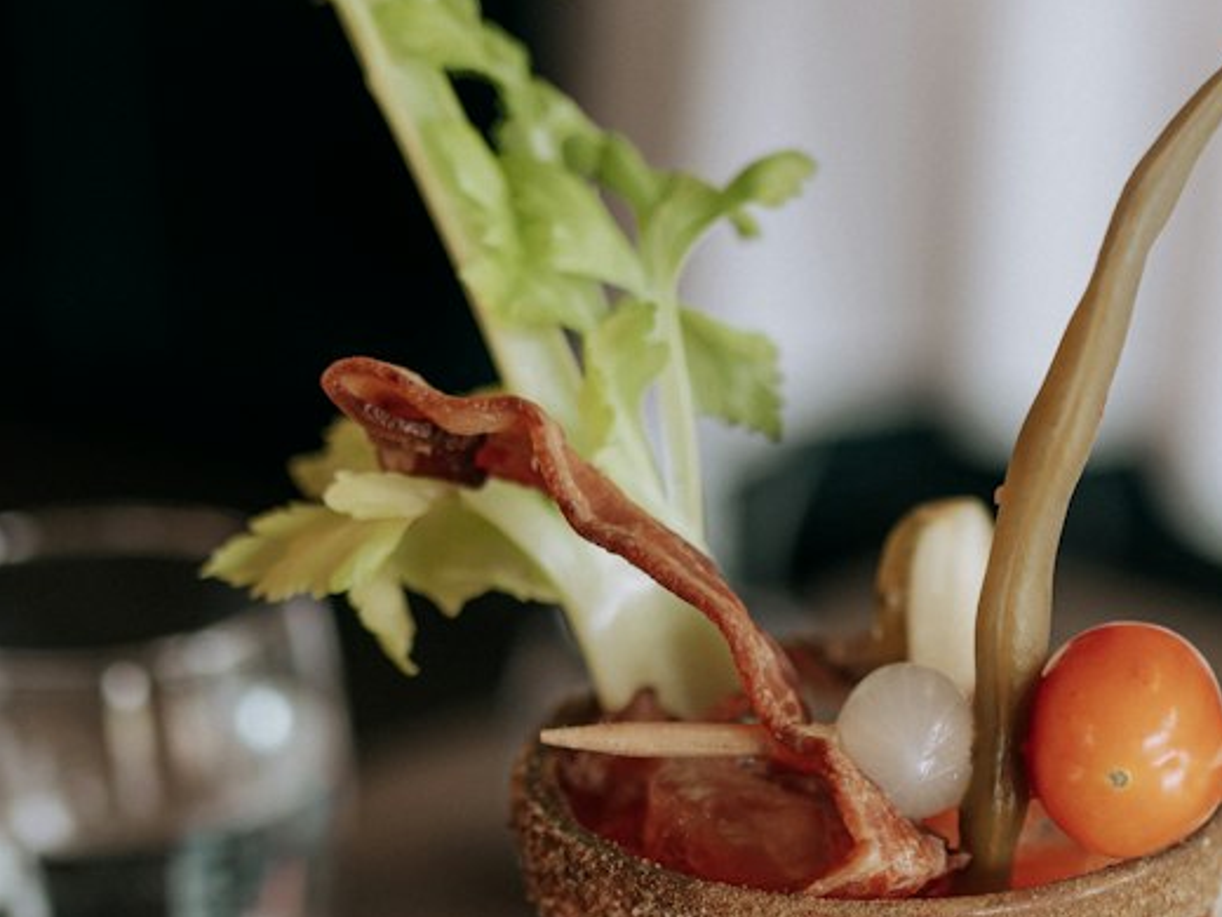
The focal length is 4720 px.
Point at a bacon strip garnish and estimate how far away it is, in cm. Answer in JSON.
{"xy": [654, 551], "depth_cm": 56.1}
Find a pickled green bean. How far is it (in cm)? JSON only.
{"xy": [1061, 469], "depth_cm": 55.6}
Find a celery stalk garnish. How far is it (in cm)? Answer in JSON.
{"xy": [501, 236], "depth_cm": 58.9}
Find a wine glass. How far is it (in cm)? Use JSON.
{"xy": [118, 875], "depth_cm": 78.1}
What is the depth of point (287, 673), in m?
0.82
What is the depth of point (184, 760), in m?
0.81
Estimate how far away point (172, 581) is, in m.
0.84
